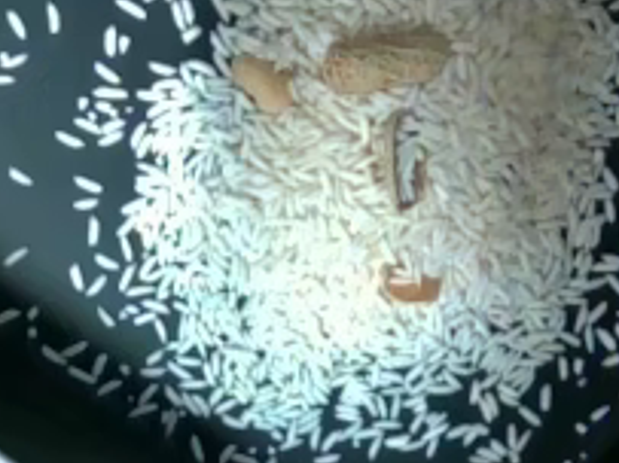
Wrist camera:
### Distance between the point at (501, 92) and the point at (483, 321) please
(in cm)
5.3

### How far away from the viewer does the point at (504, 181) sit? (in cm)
23.3

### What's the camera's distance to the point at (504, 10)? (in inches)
9.0

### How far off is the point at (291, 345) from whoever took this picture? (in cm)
23.4

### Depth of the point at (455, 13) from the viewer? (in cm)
22.6

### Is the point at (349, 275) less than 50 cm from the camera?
yes

